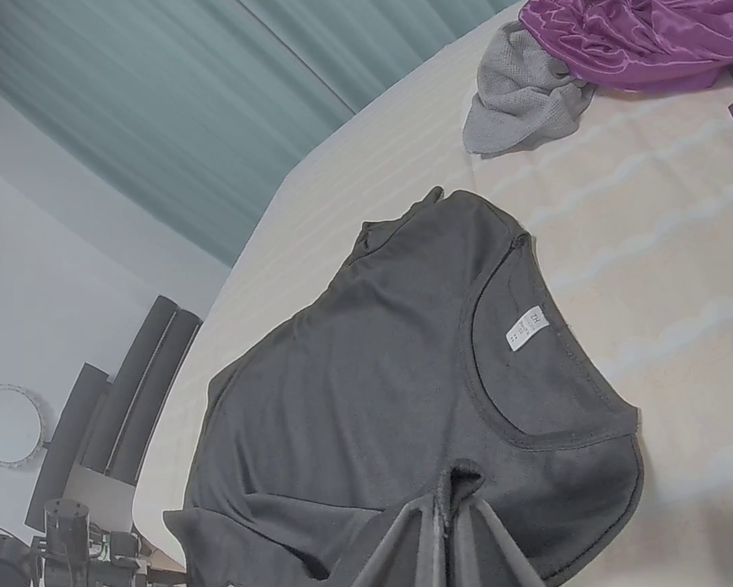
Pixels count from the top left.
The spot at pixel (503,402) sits 0.20 meters from the camera.
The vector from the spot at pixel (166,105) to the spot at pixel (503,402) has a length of 2.29 meters.
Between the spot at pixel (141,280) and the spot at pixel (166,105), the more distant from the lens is the spot at pixel (141,280).
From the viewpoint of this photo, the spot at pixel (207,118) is 1.81 meters away.
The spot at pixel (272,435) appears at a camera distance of 0.39 meters.
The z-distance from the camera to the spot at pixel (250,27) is 1.40 meters.
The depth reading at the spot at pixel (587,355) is 0.19 meters.
